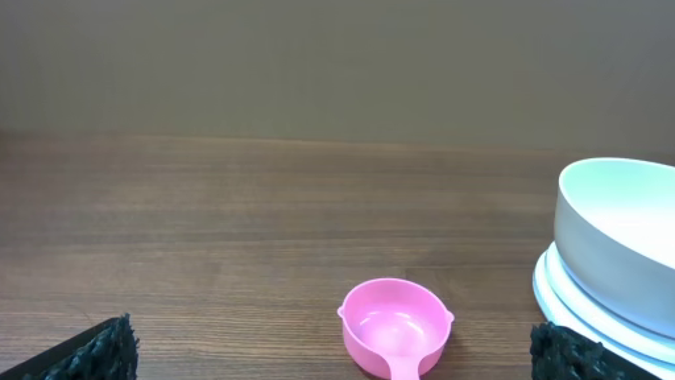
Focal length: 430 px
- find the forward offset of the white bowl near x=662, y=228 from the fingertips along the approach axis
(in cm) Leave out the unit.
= 24.1
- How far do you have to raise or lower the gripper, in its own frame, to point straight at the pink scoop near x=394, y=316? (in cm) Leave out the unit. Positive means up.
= -15.1
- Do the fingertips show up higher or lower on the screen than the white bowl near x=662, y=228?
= lower
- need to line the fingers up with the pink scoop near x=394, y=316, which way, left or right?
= right
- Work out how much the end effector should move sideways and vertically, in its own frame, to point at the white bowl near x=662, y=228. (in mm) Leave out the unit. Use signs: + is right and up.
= +271, -116
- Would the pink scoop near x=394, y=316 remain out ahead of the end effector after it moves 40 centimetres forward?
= no
